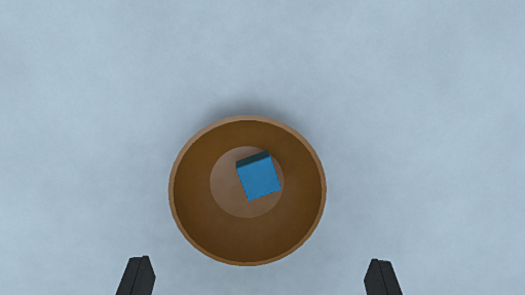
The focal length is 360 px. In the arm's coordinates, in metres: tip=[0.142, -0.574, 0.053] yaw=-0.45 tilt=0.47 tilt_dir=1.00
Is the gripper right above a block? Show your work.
Block: pixel (258, 175)
Going straight down, the gripper lands at: (250, 190)
Gap right in the picture ~ 0.005 m
Gap up in the picture ~ 0.009 m
Picture right, in the arm's axes = (cos(yaw), sin(yaw)) = (cos(-0.45), sin(-0.45)) = (0.900, -0.435)
Picture up, in the arm's axes = (-sin(yaw), cos(yaw)) = (0.435, 0.900)
Move = gap right * picture right + gap up * picture up = 0.005 * (0.900, -0.435) + 0.009 * (0.435, 0.900) = (0.008, 0.006) m
Goal = tip + move = (0.142, -0.574) + (0.008, 0.006) = (0.150, -0.568) m
Length of the move = sqrt(0.008**2 + 0.006**2) = 0.010 m
Lined up (within 0.02 m)? 0.010 < 0.02, so yes
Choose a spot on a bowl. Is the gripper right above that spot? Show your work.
Bowl: pixel (223, 200)
Going straight down, the gripper lands at: (250, 190)
Gap right in the picture ~ -0.019 m
Gap up in the picture ~ -0.016 m
Picture right, in the arm's axes = (cos(yaw), sin(yaw)) = (cos(-0.45), sin(-0.45)) = (0.900, -0.435)
Picture up, in the arm's axes = (-sin(yaw), cos(yaw)) = (0.435, 0.900)
Move = gap right * picture right + gap up * picture up = -0.019 * (0.900, -0.435) + (-0.016) * (0.435, 0.900) = (-0.024, -0.006) m
Goal = tip + move = (0.142, -0.574) + (-0.024, -0.006) = (0.118, -0.580) m
Length of the move = sqrt((-0.024)**2 + (-0.006)**2) = 0.025 m
Lined up (within 0.02 m)? 0.025 >= 0.02, so no
